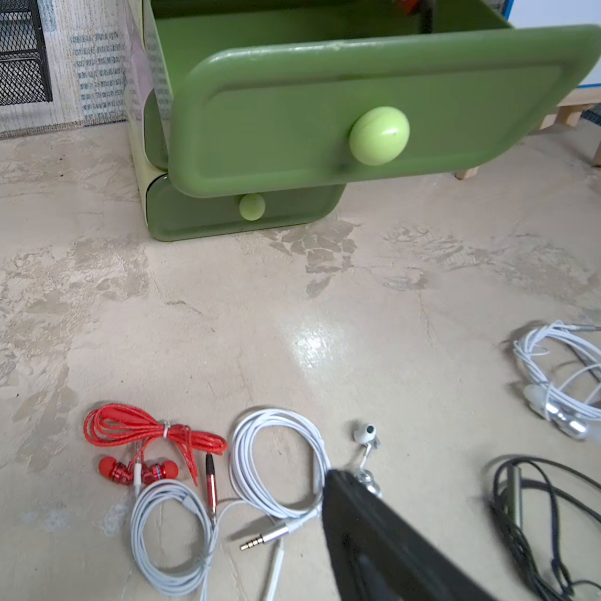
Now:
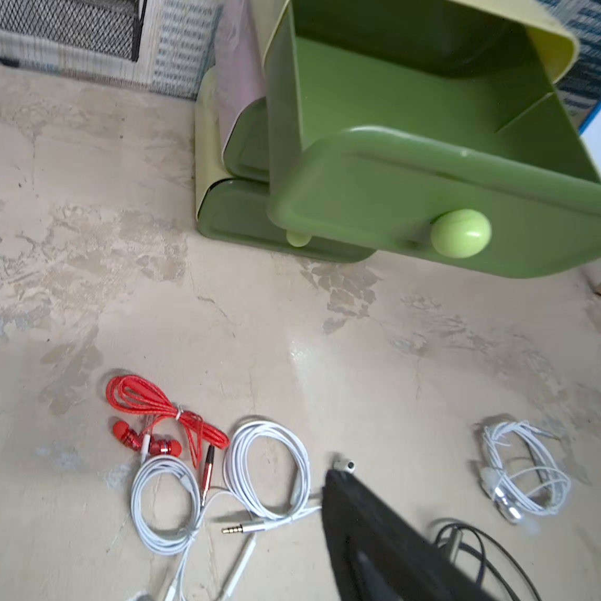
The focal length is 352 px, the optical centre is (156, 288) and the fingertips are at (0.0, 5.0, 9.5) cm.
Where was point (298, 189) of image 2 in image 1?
[190, 148]
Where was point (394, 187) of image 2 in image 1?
[288, 110]
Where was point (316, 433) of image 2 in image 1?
[325, 405]
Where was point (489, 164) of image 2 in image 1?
[369, 50]
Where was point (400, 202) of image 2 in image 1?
[305, 124]
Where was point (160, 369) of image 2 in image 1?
[141, 389]
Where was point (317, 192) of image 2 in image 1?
[211, 145]
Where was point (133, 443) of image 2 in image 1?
[124, 477]
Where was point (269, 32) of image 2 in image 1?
[138, 15]
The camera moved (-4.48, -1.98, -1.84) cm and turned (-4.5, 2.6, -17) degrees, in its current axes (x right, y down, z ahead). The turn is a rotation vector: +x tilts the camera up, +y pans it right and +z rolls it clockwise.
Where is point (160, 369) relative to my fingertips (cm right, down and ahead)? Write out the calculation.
Match in image 1: (141, 389)
Lens distortion: small
Corrected for the turn = (141, 389) rotated by (4.5, -2.6, 17) degrees = (101, 350)
Disparity in x = 101 - 160 = -59 px
Pixels from centre = 101 - 156 = -55 px
Depth = (focal length · move right - pixels from centre · move ahead) / disparity = (352 · (-4.48) - (-55) · (-1.84)) / (-59) = (-1576.96 - 101.2) / (-59) = -1678.16 / (-59) = 28.4 cm
Right of the camera ≈ 0.3 cm
Down from the camera ≈ 6.1 cm
Offset = (right, down, depth) - fingertips = (0.3, 6.1, 28.4) - (0.0, 5.0, 9.5) = (0.3, 1.1, 18.9) cm
Between the fingers? no
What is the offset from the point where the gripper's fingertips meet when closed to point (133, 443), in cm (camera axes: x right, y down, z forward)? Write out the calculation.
Match in image 1: (124, 477)
Lens distortion: small
Corrected for the turn = (124, 477) rotated by (4.5, -2.6, 17) degrees = (61, 425)
Disparity in x = 61 - 133 = -72 px
Pixels from centre = 61 - 156 = -95 px
Depth = (focal length · move right - pixels from centre · move ahead) / disparity = (352 · (-4.48) - (-95) · (-1.84)) / (-72) = (-1576.96 - 174.8) / (-72) = -1751.76 / (-72) = 24.3 cm
Right of the camera ≈ -1.6 cm
Down from the camera ≈ 10.1 cm
Offset = (right, down, depth) - fingertips = (-1.6, 10.1, 24.3) - (0.0, 5.0, 9.5) = (-1.6, 5.1, 14.8) cm
Between the fingers? no
